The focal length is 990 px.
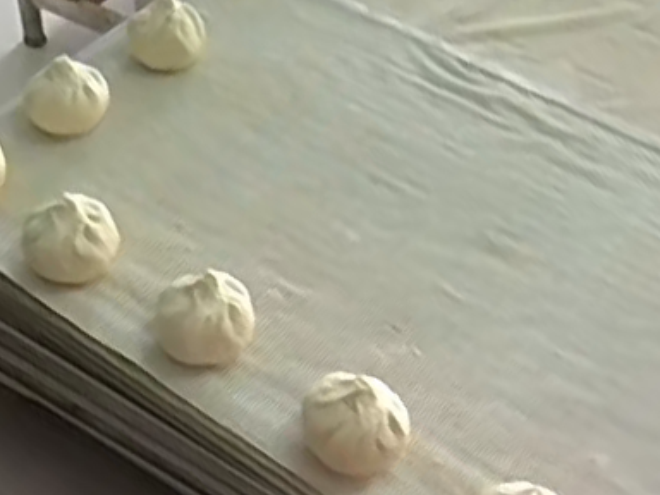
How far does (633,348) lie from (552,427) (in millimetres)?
88

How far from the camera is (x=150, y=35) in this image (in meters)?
0.74

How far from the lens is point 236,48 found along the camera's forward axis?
0.77 meters

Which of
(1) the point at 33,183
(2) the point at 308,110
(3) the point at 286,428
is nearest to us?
(3) the point at 286,428

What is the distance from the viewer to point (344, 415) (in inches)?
19.95

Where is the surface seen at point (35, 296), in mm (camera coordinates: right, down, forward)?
(-178, 29, 590)

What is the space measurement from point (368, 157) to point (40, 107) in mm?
229

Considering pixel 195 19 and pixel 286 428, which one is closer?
pixel 286 428

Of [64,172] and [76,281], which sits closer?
[76,281]

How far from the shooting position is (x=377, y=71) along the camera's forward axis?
772 mm

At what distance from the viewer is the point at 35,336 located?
1.995 feet

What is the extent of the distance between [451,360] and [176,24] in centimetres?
33.3

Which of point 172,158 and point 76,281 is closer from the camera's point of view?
point 76,281

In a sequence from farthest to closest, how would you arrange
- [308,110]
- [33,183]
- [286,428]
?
1. [308,110]
2. [33,183]
3. [286,428]

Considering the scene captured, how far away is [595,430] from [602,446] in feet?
0.04

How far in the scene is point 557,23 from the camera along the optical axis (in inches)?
38.86

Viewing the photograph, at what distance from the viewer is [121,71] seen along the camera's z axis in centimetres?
73.9

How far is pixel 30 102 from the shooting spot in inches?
26.48

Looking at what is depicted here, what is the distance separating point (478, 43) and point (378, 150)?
0.913 feet

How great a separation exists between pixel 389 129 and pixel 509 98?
0.10 meters

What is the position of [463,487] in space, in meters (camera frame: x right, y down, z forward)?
(0.071, 0.128, 0.530)

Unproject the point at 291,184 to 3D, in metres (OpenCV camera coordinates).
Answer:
(-0.026, -0.042, 0.667)

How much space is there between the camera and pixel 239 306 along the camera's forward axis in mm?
555
